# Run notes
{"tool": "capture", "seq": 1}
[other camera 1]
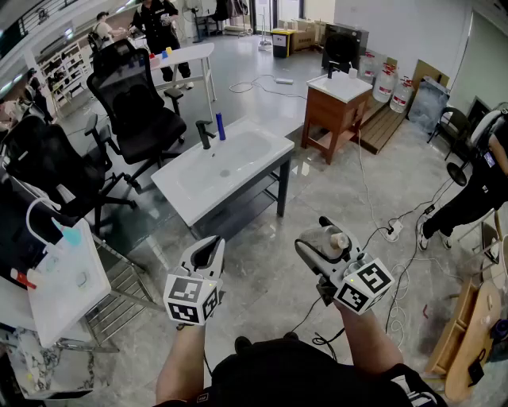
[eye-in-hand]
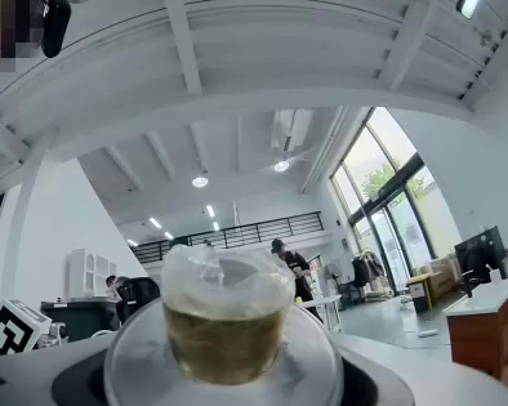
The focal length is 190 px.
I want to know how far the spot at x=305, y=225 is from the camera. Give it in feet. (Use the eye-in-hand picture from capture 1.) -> 24.3 ft
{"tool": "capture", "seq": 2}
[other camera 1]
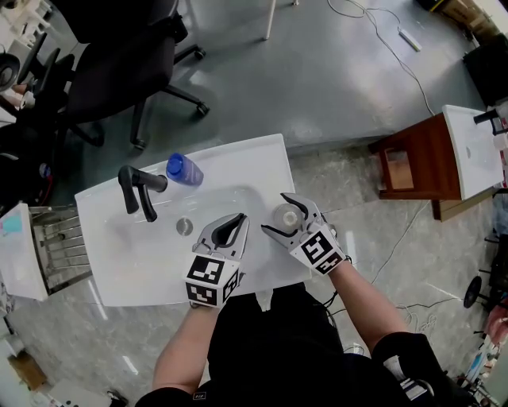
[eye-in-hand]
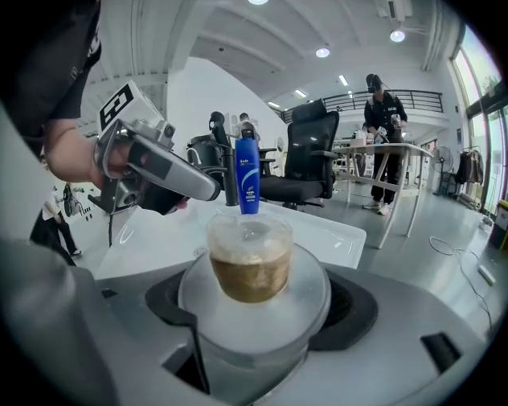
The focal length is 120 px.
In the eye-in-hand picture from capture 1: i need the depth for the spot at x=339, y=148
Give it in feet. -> 19.4 ft
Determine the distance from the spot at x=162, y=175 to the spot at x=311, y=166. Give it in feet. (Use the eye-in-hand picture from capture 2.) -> 3.5 ft
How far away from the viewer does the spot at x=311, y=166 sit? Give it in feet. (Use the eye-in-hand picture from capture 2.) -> 3.1 ft
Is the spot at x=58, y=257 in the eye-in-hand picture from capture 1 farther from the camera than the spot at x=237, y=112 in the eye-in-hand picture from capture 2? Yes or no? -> no
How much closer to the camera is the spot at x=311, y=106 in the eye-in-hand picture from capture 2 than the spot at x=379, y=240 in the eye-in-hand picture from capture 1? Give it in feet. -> 13.6 ft
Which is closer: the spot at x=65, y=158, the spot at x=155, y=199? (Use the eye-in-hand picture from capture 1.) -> the spot at x=65, y=158
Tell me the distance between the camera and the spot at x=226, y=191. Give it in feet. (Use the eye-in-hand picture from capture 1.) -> 24.4 ft
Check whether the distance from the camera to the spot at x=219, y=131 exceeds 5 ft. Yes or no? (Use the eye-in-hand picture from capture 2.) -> no
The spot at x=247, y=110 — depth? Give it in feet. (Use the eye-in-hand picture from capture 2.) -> 9.3 ft
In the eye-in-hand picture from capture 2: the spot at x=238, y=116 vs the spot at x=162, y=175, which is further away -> the spot at x=238, y=116
